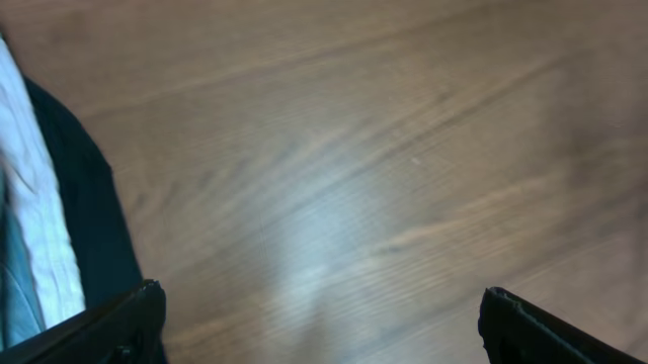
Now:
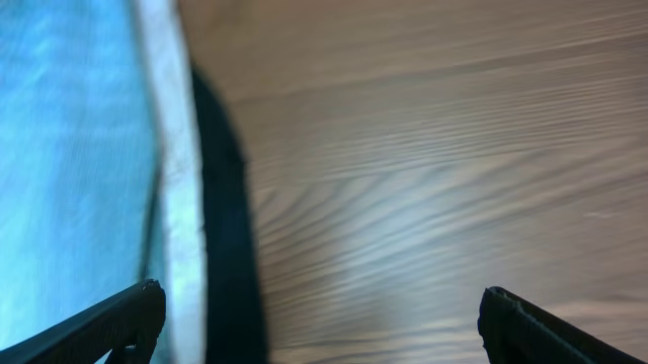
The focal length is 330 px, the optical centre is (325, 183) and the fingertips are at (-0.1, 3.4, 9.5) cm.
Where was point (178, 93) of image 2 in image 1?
[17, 117]
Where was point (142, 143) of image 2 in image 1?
out of view
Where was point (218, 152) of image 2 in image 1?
[74, 166]
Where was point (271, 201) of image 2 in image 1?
[141, 204]
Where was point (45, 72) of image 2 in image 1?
out of view
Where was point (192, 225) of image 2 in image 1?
[59, 239]
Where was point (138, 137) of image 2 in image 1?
out of view
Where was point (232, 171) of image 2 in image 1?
[99, 182]
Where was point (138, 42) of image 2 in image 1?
out of view
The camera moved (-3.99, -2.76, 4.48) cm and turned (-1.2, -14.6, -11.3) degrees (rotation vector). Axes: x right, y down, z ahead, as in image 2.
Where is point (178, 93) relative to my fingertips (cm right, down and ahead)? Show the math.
Match in image 1: (17, 117)
Lens distortion: small, but the shift is too small to rely on once the turn is undone
Depth ≈ 27.9 cm
Right of the camera = (x − centre x) × depth ÷ focal length = (178 − 325) × 27.9 ÷ 330 = -12.4 cm
Down from the camera = (y − centre y) × depth ÷ focal length = (93 − 183) × 27.9 ÷ 330 = -7.6 cm
Offset = (right, down, depth) − fingertips = (-12.4, -7.6, 27.9) − (-0.1, 3.4, 9.5) = (-12.3, -11.0, 18.4) cm
Between the fingers? no
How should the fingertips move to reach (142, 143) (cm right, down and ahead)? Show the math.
Match in image 1: out of view, so can't triangulate
Depth ≈ 23.1 cm
Right of the camera ≈ -13.0 cm
Down from the camera ≈ -2.8 cm
Offset = (right, down, depth) − fingertips = (-13.0, -2.8, 23.1) − (-0.1, 3.4, 9.5) = (-12.9, -6.2, 13.6) cm
Between the fingers? no
